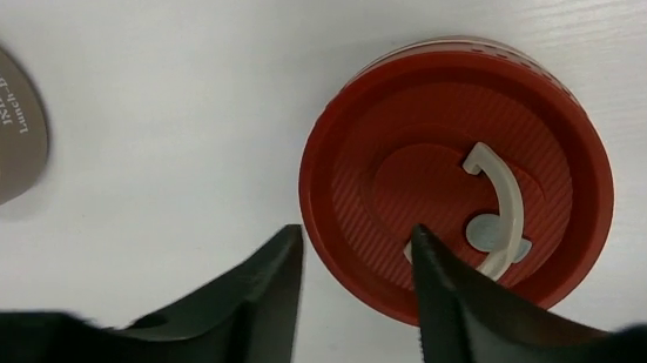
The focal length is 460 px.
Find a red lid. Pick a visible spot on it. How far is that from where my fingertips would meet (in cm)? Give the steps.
Where the fingertips would meet: pixel (354, 236), depth ≈ 14.9 cm
Red lid: pixel (388, 147), depth ≈ 17.3 cm
Forward = object depth - fingertip depth = 17.3 - 14.9 = 2.4 cm
Right of the fingertips ≈ 1.3 cm
Down from the fingertips ≈ -3.0 cm
Total distance = √(forward² + right² + down²) = √(2.4² + 1.3² + (-3.0)²) = 4.1 cm
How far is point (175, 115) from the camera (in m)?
0.258
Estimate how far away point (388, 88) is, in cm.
16.3
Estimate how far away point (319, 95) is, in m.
0.233
